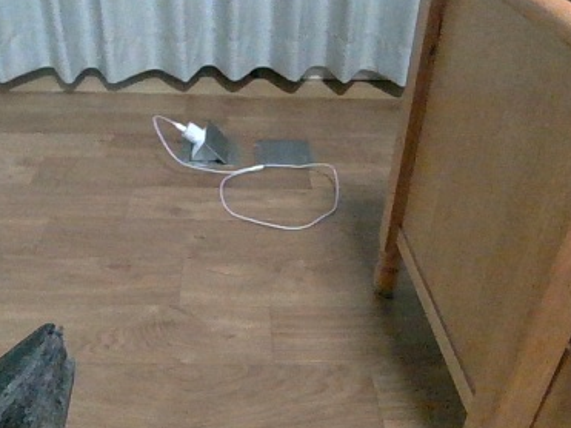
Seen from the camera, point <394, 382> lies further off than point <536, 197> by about 14 inches.
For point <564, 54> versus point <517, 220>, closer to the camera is point <564, 54>.
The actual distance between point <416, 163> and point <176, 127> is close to 28 inches.
